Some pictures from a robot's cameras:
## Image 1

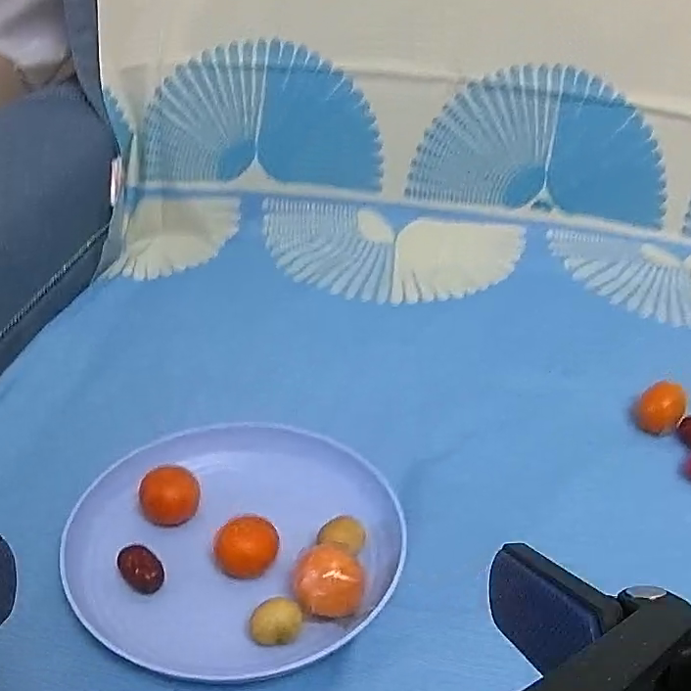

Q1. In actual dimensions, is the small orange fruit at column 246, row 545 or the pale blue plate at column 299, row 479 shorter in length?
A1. small orange fruit

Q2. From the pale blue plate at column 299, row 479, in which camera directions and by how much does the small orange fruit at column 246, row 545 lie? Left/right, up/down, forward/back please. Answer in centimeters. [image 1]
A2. 3.4 left, 2.9 down and 6.4 back

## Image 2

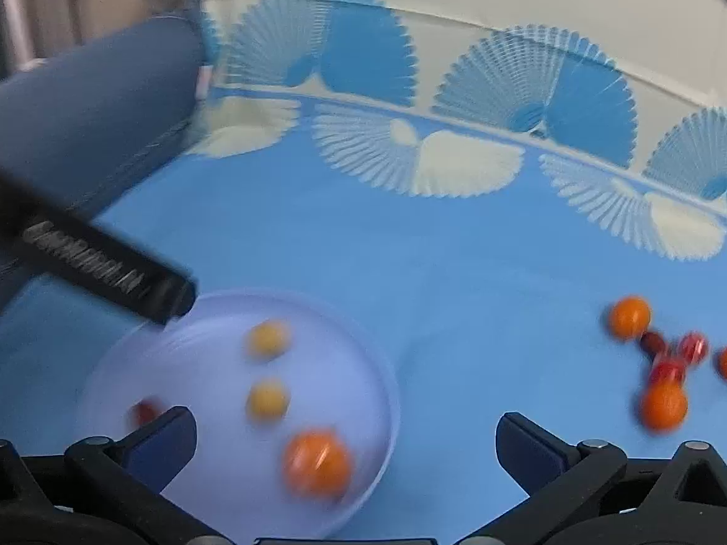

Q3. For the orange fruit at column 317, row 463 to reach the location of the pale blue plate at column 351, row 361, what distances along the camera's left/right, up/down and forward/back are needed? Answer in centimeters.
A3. 1.9 right, 4.8 up and 7.2 forward

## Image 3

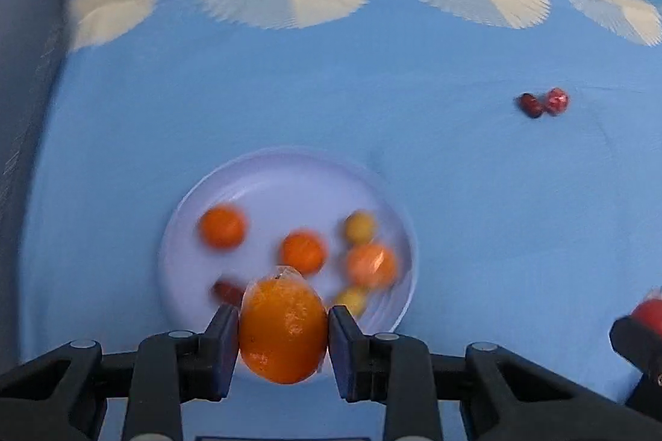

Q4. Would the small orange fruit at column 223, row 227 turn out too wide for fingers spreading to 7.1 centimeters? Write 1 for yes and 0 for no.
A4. 0

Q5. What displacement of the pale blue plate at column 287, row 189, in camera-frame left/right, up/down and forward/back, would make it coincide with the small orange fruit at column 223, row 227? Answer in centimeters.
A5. 5.1 left, 3.2 down and 4.1 back

